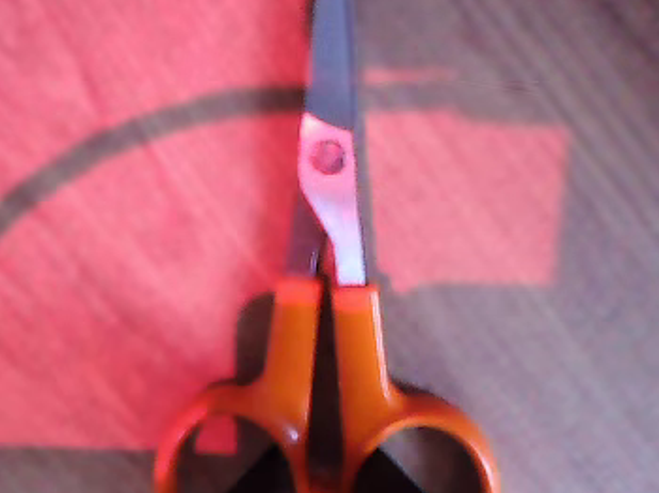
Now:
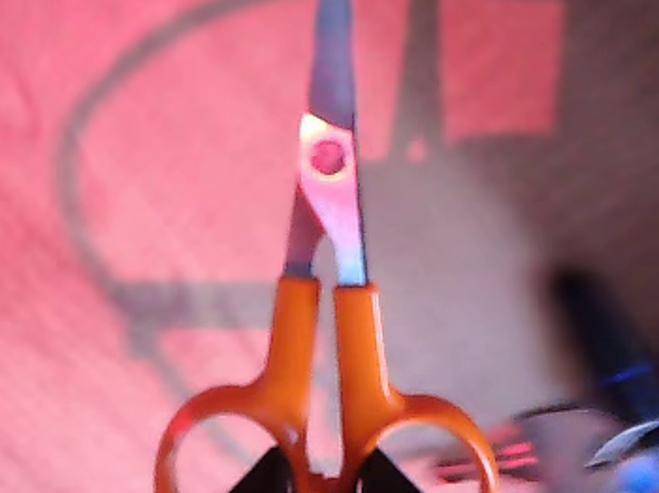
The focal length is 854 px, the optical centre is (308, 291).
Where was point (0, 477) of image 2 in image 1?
out of view
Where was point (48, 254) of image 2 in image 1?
[106, 305]
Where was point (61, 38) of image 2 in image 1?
[142, 5]
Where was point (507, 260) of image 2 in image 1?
out of view
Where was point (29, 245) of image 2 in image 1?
[81, 292]
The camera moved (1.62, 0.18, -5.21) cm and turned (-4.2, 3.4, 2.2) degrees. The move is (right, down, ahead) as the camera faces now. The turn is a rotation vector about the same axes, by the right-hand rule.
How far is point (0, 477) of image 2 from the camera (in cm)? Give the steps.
Match in image 1: out of view, so can't triangulate
Estimated depth ≈ 20.4 cm
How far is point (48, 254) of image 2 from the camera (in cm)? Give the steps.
Match in image 1: (106, 305)
Lens distortion: small
With the camera's turn undone = (106, 305) rotated by (4.2, -3.4, -2.2) degrees = (51, 251)
Disparity in x = 51 - 48 = 3 px, too small to triangulate
Estimated depth ≈ 18.4 cm
